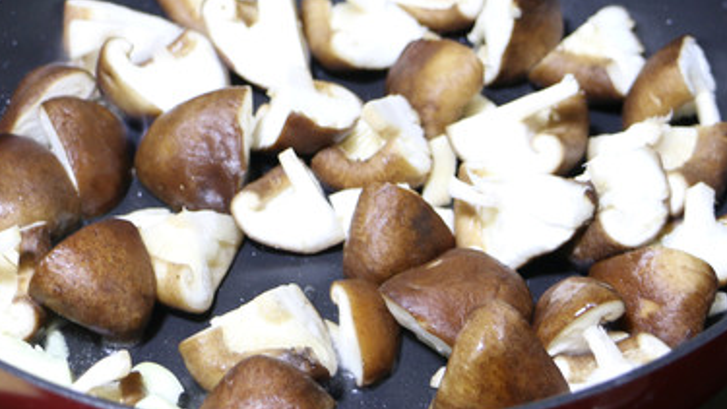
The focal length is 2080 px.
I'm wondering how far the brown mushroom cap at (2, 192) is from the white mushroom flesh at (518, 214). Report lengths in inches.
5.6 in
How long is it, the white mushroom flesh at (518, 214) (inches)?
1.5 in
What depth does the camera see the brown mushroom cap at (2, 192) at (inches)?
22.6 in
